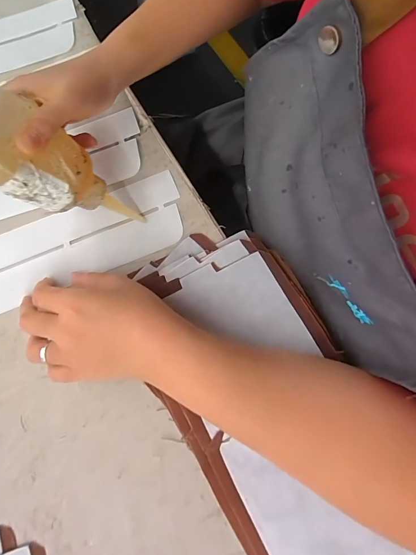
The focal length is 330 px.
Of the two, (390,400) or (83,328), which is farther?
(390,400)

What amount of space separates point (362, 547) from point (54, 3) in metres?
0.553

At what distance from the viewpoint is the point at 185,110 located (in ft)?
3.610

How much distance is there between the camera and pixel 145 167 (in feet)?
0.977

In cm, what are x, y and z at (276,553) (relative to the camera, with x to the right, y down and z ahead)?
(4.0, 18.1, 30.3)

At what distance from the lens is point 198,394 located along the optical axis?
0.807 feet

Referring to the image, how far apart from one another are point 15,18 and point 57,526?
0.481m

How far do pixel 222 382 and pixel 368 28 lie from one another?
0.735ft

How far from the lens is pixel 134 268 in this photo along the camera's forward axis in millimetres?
299

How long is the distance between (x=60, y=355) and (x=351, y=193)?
22.0 cm

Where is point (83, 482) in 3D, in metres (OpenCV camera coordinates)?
(-0.105, 0.151, 0.296)

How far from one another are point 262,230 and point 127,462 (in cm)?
22.0

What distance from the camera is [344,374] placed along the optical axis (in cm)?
27.2

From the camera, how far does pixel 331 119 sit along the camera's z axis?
0.177 m

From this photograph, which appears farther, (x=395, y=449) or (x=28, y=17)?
(x=28, y=17)

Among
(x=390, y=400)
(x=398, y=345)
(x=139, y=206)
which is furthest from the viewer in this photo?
(x=139, y=206)

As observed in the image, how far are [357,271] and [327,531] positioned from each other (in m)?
0.199

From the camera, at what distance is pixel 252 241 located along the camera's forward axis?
0.310 metres

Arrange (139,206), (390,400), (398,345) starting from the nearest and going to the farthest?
(398,345)
(390,400)
(139,206)

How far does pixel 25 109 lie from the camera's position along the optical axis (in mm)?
187

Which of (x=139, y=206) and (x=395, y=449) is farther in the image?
(x=139, y=206)

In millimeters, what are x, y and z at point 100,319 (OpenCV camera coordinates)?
(-78, 23, 234)

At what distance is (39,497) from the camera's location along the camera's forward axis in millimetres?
292
